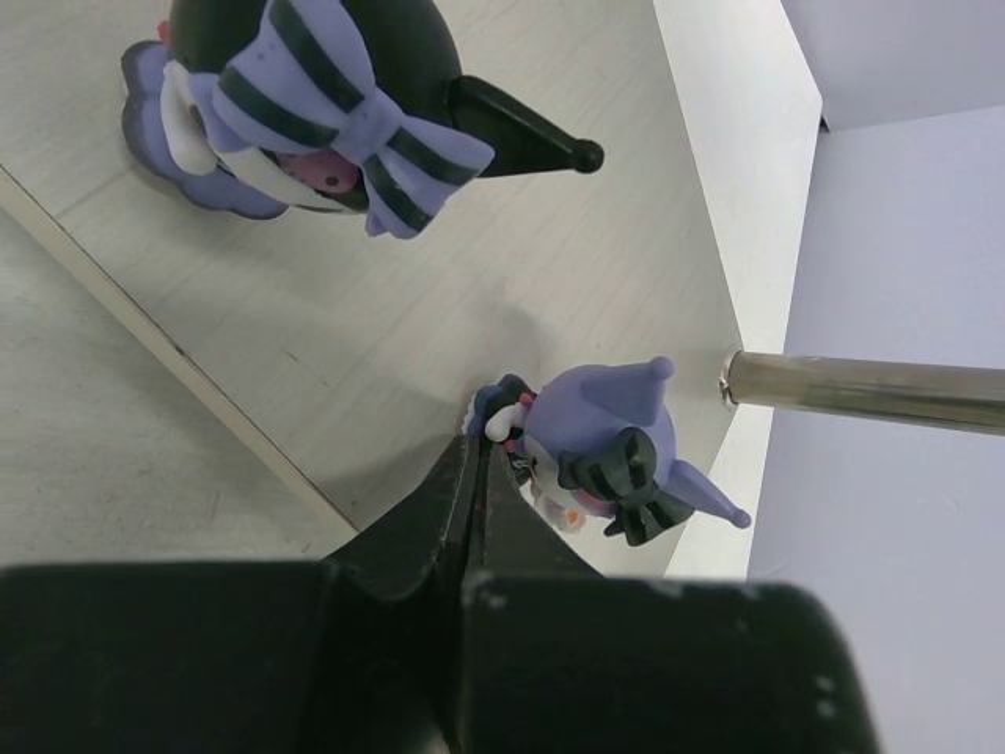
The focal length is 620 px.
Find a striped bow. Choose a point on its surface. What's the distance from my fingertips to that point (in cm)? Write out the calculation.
Where the fingertips would meet: at (478, 455), depth ≈ 14.9 cm
Striped bow: at (299, 93), depth ≈ 6.2 cm
Forward = object depth - fingertip depth = 6.2 - 14.9 = -8.7 cm
Right of the fingertips ≈ -1.5 cm
Down from the fingertips ≈ -4.7 cm
Distance = √(forward² + right² + down²) = √((-8.7)² + (-1.5)² + (-4.7)²) = 10.0 cm
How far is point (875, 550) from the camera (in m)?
0.534
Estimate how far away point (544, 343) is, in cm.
18.5
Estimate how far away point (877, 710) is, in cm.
50.8
